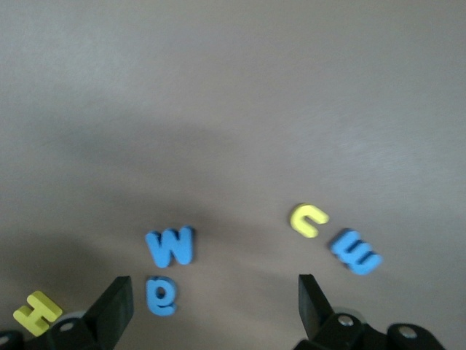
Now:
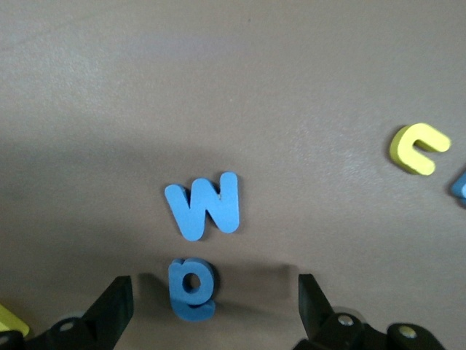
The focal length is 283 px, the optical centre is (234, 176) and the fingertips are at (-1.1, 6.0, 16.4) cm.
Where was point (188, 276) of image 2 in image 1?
[158, 288]
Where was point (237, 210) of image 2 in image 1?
[189, 251]
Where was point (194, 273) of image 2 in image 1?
[162, 287]
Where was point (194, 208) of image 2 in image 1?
[163, 248]
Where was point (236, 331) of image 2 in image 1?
[188, 323]
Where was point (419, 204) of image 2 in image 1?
[307, 254]
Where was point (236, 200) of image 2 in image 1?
[189, 245]
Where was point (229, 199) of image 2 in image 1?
[185, 244]
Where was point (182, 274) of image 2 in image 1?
[155, 287]
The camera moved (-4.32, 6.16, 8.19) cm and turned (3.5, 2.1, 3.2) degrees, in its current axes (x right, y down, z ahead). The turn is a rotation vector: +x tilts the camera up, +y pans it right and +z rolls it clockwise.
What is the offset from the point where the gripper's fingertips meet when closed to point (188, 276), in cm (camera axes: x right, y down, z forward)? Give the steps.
Same point in image 1: (158, 288)
Lens distortion: small
Corrected for the turn = (158, 288) rotated by (-3.5, -2.1, -3.2) degrees = (152, 314)
Parallax in y = 314 - 276 = 38 px
Pixels from centre = 314 - 176 = 138 px
Depth = (focal length · move down - pixels from centre · move ahead) / parallax = (283 · 6.16 - 138 · 8.19) / 38 = (1743.28 - 1130.22) / 38 = 613.06 / 38 = 16.1 cm
Right of the camera = (x - centre x) · depth / focal length = (188 - 234) · 16.1 / 283 = -2.6 cm
Down from the camera = (y - centre y) · depth / focal length = (276 - 176) · 16.1 / 283 = 5.7 cm
From the fingertips = (right, down, depth) - fingertips = (-2.6, 5.7, 16.1) - (-1.1, 6.0, 16.4) = (-1.5, -0.3, -0.3) cm
Between the fingers? yes
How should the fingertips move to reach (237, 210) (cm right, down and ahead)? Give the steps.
Same point in image 1: (189, 251)
Lens distortion: small
Corrected for the turn = (189, 251) rotated by (-3.5, -2.1, -3.2) degrees = (182, 273)
Parallax in y = 273 - 210 = 63 px
Pixels from centre = 273 - 176 = 97 px
Depth = (focal length · move down - pixels from centre · move ahead) / parallax = (283 · 6.16 - 97 · 8.19) / 63 = (1743.28 - 794.43) / 63 = 948.85 / 63 = 15.1 cm
Right of the camera = (x - centre x) · depth / focal length = (237 - 234) · 15.1 / 283 = 0.2 cm
Down from the camera = (y - centre y) · depth / focal length = (210 - 176) · 15.1 / 283 = 1.8 cm
From the fingertips = (right, down, depth) - fingertips = (0.2, 1.8, 15.1) - (-1.1, 6.0, 16.4) = (1.3, -4.2, -1.3) cm
Between the fingers? no
